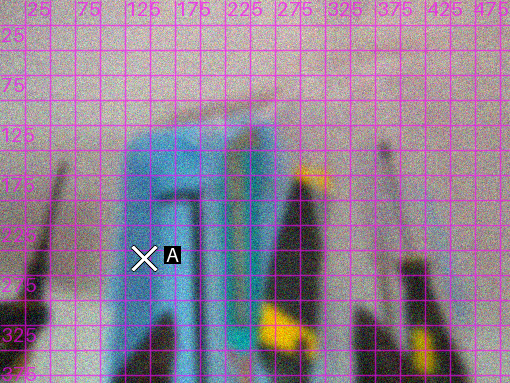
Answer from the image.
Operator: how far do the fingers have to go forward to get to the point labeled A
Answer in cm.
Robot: About 17.2 centimetres, forward only.
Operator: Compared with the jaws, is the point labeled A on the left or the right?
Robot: Confirmed: left.
